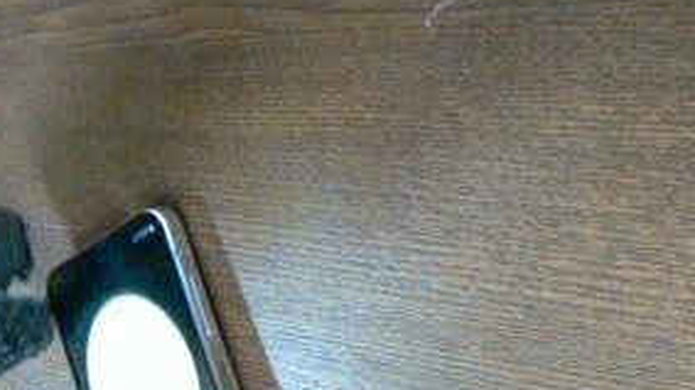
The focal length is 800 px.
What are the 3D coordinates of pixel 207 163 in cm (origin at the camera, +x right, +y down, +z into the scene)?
(-4.0, -1.0, 24.6)

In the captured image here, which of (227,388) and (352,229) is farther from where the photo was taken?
(227,388)

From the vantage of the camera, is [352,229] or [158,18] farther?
[158,18]

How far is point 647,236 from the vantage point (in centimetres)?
16.1

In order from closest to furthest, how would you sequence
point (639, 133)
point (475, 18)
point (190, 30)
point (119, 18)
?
1. point (639, 133)
2. point (475, 18)
3. point (190, 30)
4. point (119, 18)

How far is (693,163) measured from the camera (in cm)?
15.3

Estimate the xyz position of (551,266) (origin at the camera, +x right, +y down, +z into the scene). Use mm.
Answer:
(46, 16, 177)

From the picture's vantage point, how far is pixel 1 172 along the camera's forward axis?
0.321 metres

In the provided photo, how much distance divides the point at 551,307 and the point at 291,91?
92 mm

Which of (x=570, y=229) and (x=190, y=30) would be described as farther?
(x=190, y=30)

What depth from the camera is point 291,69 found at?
8.68 inches

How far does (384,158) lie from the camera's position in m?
0.204

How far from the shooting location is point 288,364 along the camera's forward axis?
0.235 meters

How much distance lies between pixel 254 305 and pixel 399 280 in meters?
0.054

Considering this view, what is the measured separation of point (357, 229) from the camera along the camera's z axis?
0.212 metres

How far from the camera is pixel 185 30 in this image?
24.6 centimetres

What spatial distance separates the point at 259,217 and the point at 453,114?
73 mm

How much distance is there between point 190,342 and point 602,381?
12.8cm

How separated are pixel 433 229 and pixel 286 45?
6.7 cm

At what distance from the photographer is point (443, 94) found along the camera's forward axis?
0.190 metres

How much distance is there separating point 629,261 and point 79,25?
0.201m

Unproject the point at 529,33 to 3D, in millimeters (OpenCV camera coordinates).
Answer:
(41, -36, 173)

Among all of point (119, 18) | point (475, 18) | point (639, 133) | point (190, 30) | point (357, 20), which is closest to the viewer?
point (639, 133)
